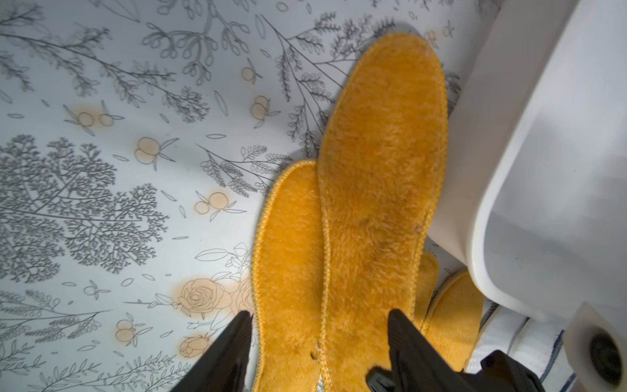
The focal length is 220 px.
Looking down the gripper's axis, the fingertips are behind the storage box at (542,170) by 13.6cm.
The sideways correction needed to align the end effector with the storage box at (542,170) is 21.6cm right.
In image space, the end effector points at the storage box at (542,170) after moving up.
